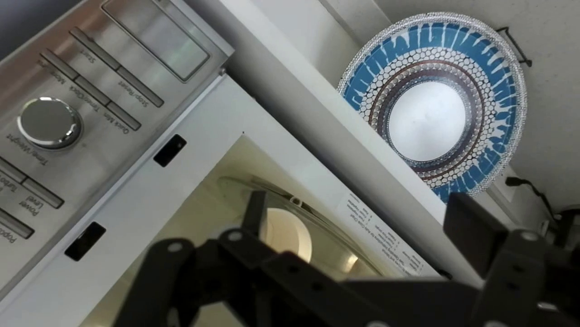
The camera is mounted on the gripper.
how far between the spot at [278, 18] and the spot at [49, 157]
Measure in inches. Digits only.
22.8
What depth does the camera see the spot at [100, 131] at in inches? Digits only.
7.9
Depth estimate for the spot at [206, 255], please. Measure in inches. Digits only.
4.4
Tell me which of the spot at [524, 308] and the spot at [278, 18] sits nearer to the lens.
spot at [524, 308]
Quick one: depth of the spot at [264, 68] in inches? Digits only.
10.4
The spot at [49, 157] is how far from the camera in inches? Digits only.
7.4
